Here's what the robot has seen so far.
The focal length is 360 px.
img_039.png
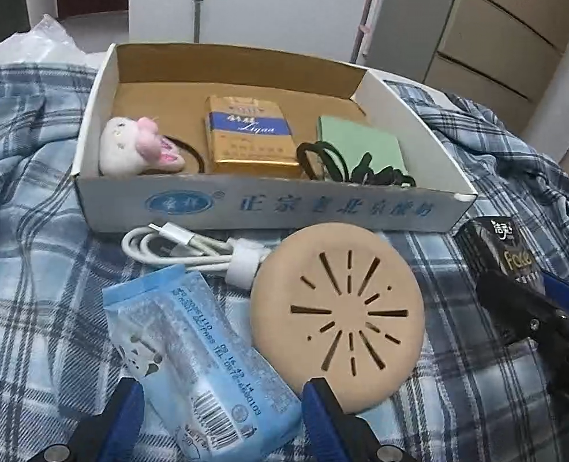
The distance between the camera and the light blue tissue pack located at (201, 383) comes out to 4 inches.
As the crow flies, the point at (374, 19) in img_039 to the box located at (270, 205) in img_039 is 57 inches.
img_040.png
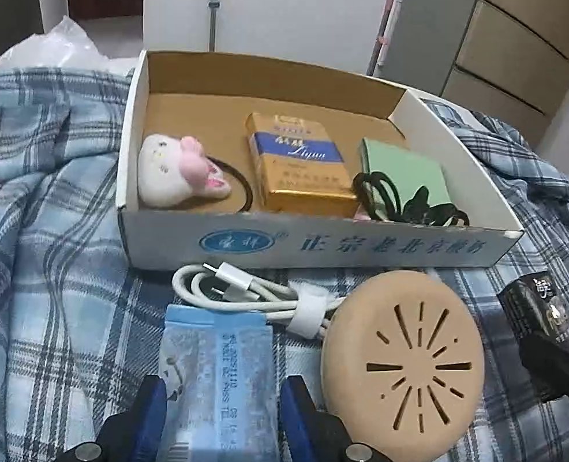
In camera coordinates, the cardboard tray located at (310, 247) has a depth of 6 inches.
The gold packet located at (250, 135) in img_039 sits 9 inches from the camera.
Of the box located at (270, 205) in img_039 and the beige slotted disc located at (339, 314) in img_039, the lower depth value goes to the beige slotted disc.
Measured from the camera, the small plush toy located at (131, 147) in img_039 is 7 inches away.
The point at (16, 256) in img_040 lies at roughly 5 inches from the camera.
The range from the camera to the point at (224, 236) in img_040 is 6 inches.
